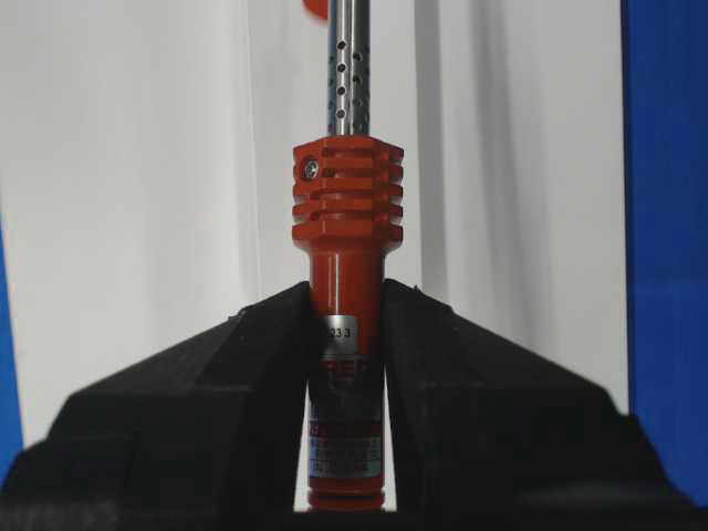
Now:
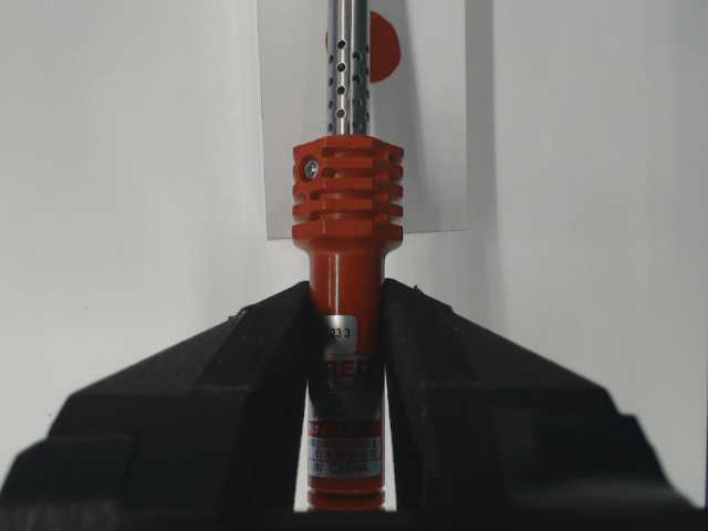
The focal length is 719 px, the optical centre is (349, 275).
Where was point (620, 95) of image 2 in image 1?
[546, 214]
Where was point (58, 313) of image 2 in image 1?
hidden
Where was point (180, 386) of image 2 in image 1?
on the gripper
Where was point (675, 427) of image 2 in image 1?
hidden
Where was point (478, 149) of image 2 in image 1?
[431, 259]
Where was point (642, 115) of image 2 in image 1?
[564, 229]
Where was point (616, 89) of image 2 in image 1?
[543, 208]
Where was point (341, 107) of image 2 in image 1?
moved
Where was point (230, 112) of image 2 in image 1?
[230, 232]
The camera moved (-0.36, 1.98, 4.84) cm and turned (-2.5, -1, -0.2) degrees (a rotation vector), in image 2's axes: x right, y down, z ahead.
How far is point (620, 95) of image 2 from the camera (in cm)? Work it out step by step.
Match in image 1: (546, 214)
Lens distortion: small
Corrected for the turn = (546, 214) rotated by (2.5, 1, 0.2) degrees = (561, 183)
Parallax in y = 183 - 95 = 88 px
Pixels from centre = 183 - 275 = -92 px
Depth = (focal length × move down - pixels from centre × move ahead) / parallax = (719 × 1.98 - (-92) × 4.84) / 88 = (1423.62 - (-445.28)) / 88 = 1868.9 / 88 = 21.2 cm
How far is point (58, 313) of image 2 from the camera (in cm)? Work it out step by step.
Match in image 1: hidden, so can't triangulate
Estimated depth ≈ 20.1 cm
